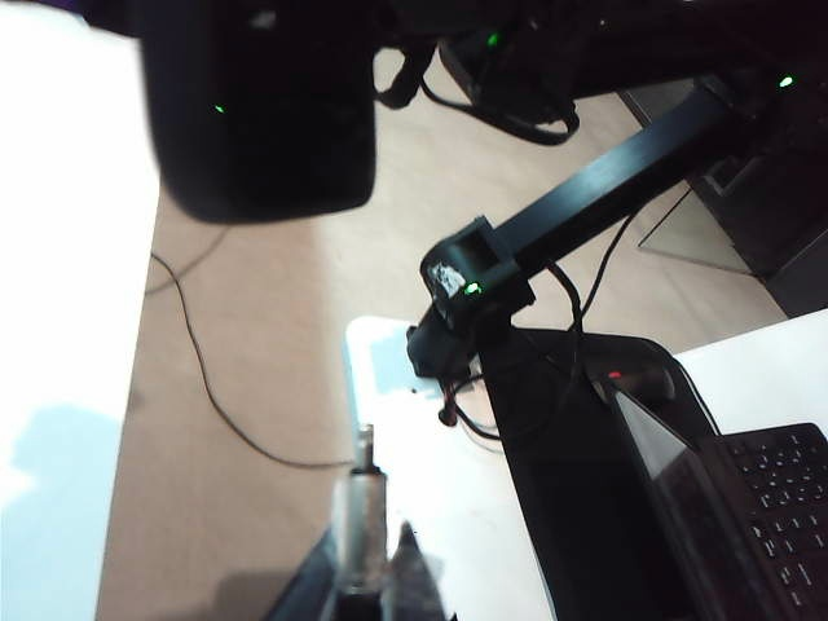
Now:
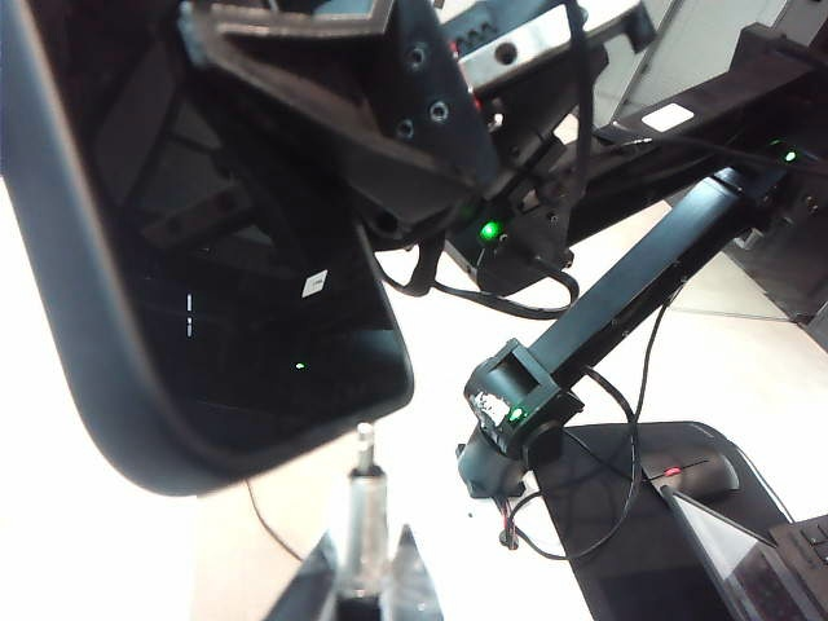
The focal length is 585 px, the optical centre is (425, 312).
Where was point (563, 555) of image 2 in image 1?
[497, 436]
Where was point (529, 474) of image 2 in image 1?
[476, 359]
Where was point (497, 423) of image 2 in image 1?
[450, 295]
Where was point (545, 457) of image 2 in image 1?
[491, 341]
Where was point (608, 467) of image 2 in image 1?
[552, 364]
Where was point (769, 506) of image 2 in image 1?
[700, 418]
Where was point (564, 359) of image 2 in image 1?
[531, 241]
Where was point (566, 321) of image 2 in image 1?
[538, 207]
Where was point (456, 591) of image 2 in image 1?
[390, 456]
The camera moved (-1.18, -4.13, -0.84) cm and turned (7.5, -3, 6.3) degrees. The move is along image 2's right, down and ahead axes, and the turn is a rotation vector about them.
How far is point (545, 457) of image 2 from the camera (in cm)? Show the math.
Same point in image 1: (491, 341)
Lens distortion: small
Without the rotation = (491, 341) rotated by (-7.5, 3, -6.3) degrees = (531, 410)
Disparity in y = 410 - 457 = -47 px
Pixels from centre = 410 - 312 = 98 px
Depth = (focal length · move down - pixels from centre · move ahead) / disparity = (585 · (-4.13) - 98 · (-0.84)) / (-47) = (-2416.05 - (-82.32)) / (-47) = -2333.73 / (-47) = 49.7 cm
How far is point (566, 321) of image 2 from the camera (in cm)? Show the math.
Same point in image 1: (538, 207)
Lens distortion: small
Without the rotation = (538, 207) rotated by (-7.5, 3, -6.3) degrees = (560, 270)
Disparity in y = 270 - 321 = -51 px
Pixels from centre = 270 - 312 = -42 px
Depth = (focal length · move down - pixels from centre · move ahead) / disparity = (585 · (-4.13) - (-42) · (-0.84)) / (-51) = (-2416.05 - 35.28) / (-51) = -2451.33 / (-51) = 48.1 cm
